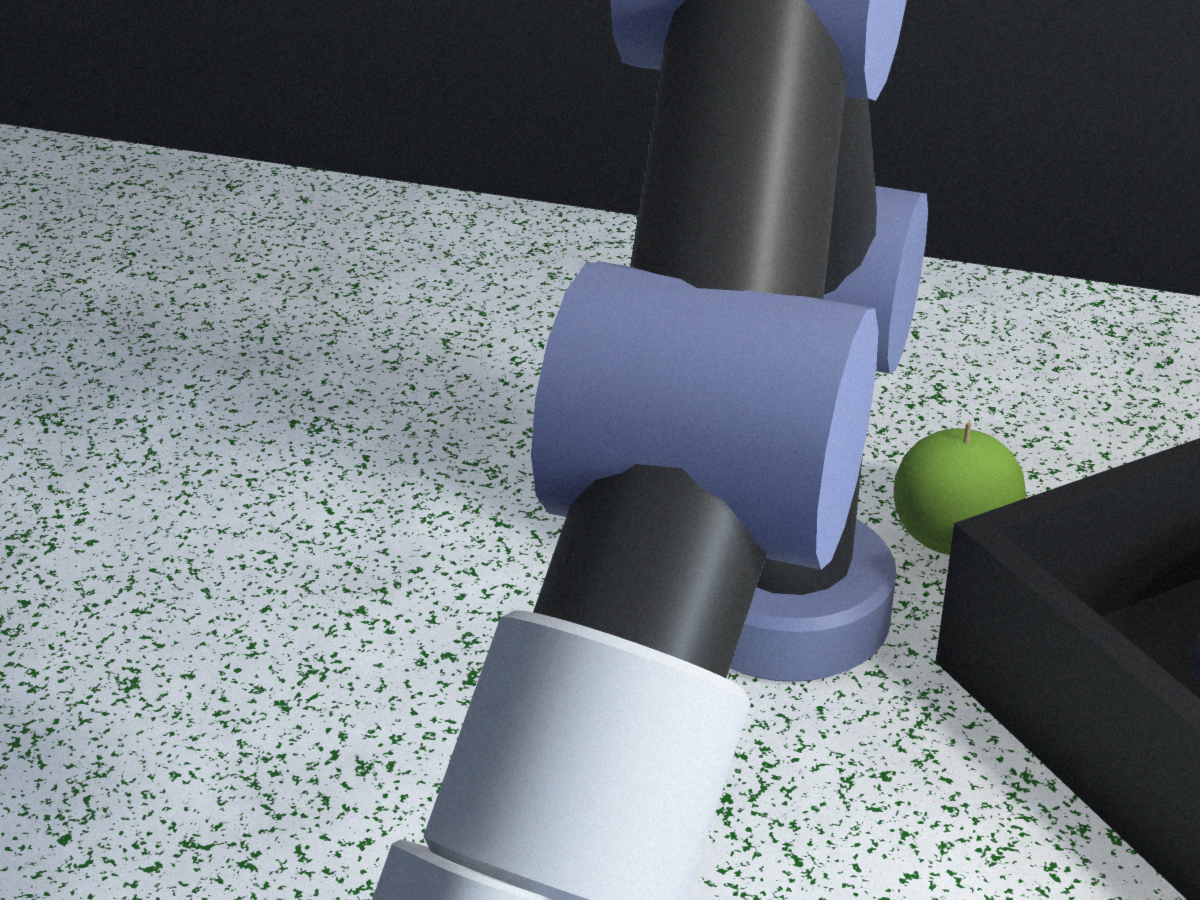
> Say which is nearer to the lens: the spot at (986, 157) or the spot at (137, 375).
spot at (137, 375)
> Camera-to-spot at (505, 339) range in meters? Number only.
1.088
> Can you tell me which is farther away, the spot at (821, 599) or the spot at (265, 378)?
spot at (265, 378)
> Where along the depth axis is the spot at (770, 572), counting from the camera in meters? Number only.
0.842
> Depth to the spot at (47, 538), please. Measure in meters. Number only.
0.933
